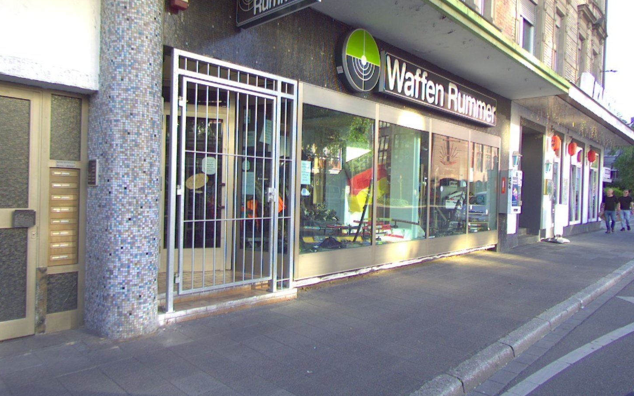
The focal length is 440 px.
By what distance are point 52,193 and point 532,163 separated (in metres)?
13.5

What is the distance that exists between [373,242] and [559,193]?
11.0m

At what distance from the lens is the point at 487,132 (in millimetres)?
10143

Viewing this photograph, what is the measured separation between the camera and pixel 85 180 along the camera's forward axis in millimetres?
4069

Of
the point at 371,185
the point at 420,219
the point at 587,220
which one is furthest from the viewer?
the point at 587,220

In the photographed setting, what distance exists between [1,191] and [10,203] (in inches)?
5.5

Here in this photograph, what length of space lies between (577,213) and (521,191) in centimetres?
888

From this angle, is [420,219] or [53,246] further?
[420,219]

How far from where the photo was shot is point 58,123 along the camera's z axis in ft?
12.6

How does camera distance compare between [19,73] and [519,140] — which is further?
[519,140]

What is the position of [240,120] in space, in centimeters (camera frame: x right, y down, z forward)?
(-105, -102, 586)

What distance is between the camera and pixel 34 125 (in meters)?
3.71

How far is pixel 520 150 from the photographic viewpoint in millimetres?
11790

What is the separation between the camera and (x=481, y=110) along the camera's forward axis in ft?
31.2

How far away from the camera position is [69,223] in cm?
398

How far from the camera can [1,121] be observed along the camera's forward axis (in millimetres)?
3522

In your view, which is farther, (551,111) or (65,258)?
(551,111)

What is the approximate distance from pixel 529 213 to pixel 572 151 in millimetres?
3760

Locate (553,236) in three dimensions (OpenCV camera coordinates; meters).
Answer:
(7.04, 1.11, 13.82)

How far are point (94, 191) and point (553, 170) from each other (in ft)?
46.3

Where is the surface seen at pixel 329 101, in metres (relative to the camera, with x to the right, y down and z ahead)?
(0.16, -1.26, 5.94)

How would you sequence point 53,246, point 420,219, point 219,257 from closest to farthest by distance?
point 53,246 → point 219,257 → point 420,219

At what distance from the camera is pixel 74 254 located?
402 cm
